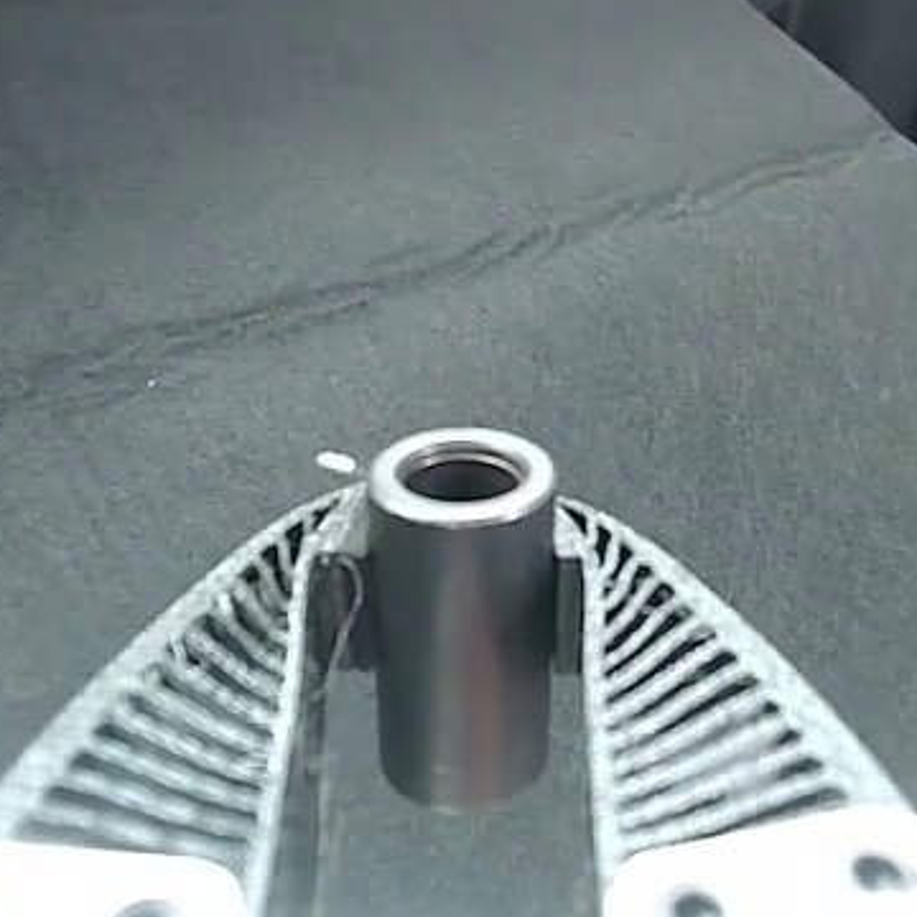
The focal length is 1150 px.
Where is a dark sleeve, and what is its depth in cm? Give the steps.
Position in the image: (457, 630)
Edges: (461, 429), (461, 806)
Size in the image = 806 - 429 = 377 px
True size ≈ 4.1 cm
Depth = focal length · true size / size in the image = 1150 · 4.1 / 377 = 12.5 cm
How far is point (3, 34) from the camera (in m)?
0.368
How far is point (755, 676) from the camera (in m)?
0.100
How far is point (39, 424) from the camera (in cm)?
27.2
